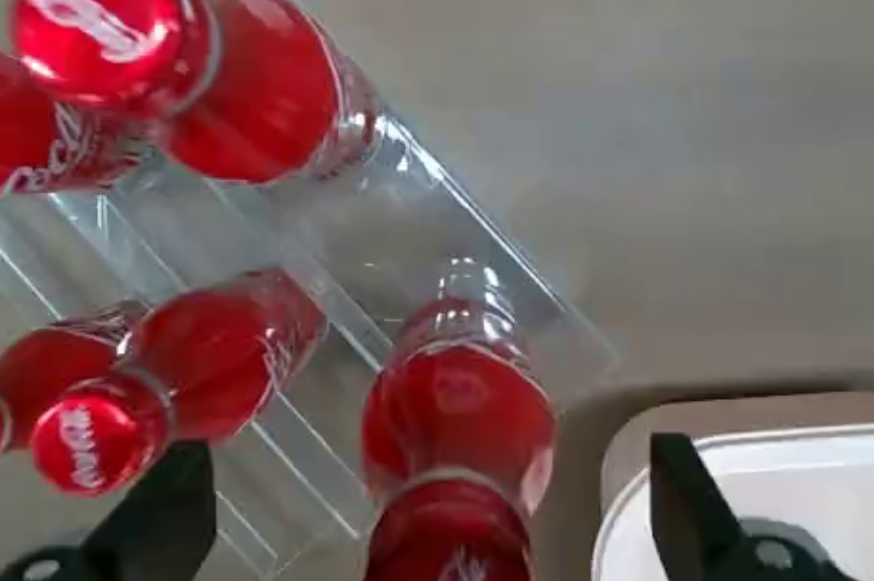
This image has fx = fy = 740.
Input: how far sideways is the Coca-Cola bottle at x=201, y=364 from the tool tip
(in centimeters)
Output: 7.4 centimeters to the left.
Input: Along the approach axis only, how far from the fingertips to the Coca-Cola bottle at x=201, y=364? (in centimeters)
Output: About 6.2 centimeters.
